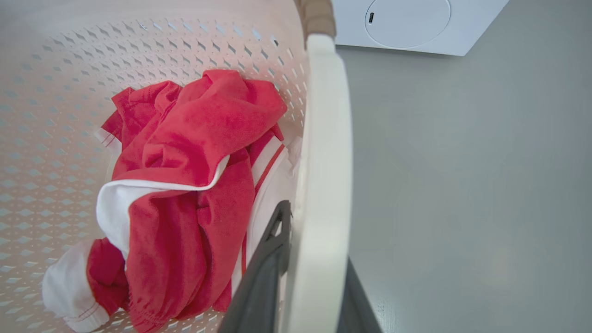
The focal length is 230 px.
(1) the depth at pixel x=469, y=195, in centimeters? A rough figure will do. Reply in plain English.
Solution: Close to 21 centimeters.
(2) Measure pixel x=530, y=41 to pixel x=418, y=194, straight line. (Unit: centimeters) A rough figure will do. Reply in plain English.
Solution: It's about 19 centimeters.
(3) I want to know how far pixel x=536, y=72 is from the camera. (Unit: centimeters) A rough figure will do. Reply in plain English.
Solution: Roughly 20 centimeters from the viewpoint.
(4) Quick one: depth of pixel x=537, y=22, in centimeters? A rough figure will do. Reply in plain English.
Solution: Roughly 20 centimeters from the viewpoint.
